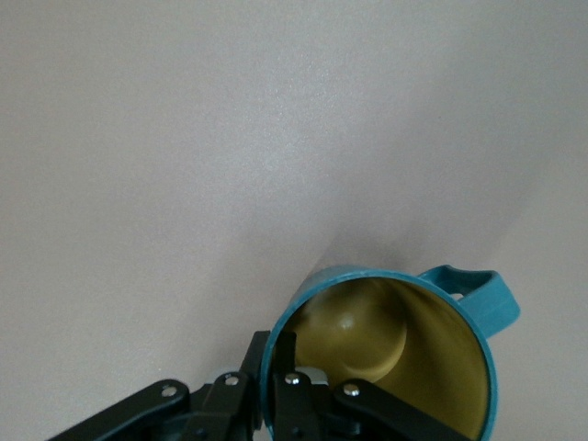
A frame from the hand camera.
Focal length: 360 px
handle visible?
yes
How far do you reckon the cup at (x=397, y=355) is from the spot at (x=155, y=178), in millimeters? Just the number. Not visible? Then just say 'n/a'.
176
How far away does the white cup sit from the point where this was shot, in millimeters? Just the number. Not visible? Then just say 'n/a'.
n/a
